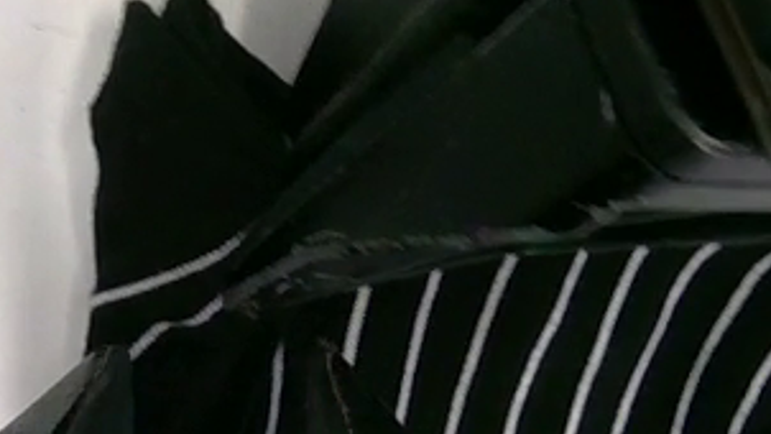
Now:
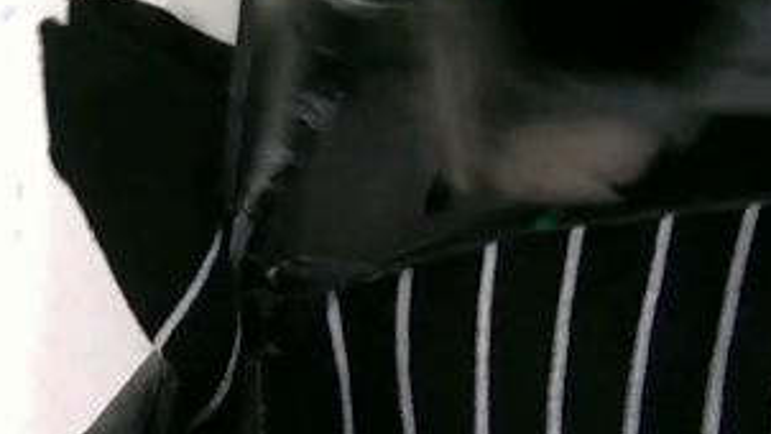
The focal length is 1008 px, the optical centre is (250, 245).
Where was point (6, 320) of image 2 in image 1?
out of view
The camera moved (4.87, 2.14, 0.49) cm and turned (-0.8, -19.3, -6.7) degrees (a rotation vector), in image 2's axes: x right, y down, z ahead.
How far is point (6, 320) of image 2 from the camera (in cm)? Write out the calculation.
Same point in image 1: out of view, so can't triangulate
Depth ≈ 17.4 cm
